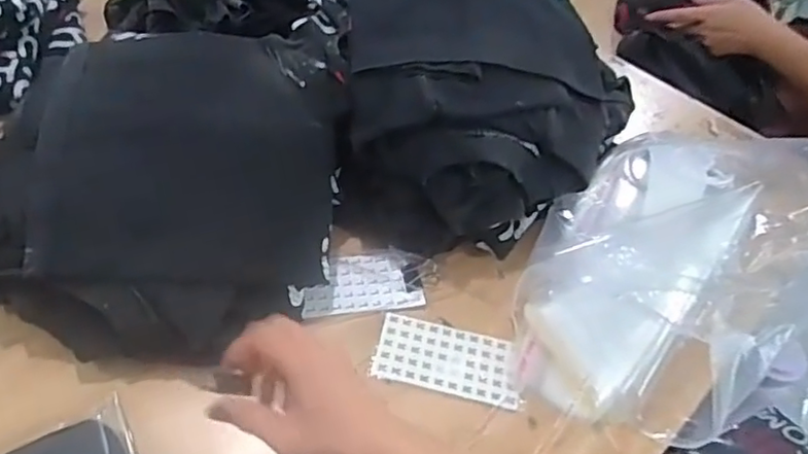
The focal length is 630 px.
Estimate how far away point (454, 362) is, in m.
0.607
